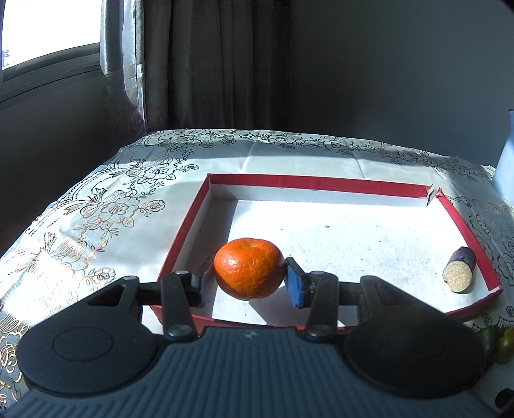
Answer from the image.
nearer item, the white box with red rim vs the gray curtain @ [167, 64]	the white box with red rim
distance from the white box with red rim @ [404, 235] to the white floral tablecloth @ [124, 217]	0.345 m
